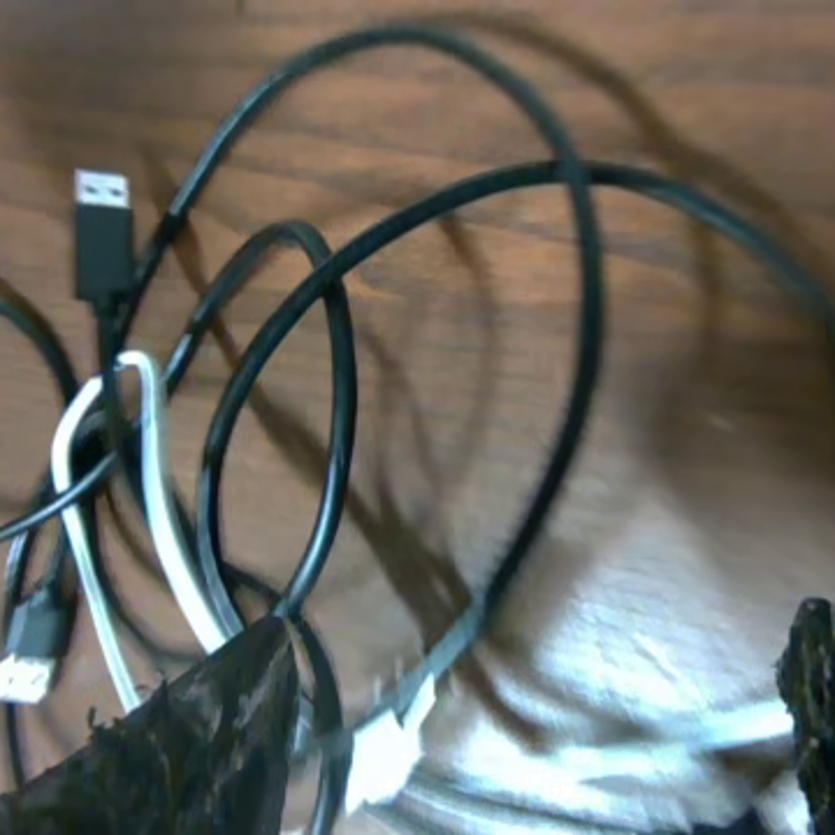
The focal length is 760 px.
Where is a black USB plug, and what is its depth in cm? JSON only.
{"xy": [42, 625], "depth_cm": 22.0}
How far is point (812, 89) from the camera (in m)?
0.149
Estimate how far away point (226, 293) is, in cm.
20.6
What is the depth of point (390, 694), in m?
0.178
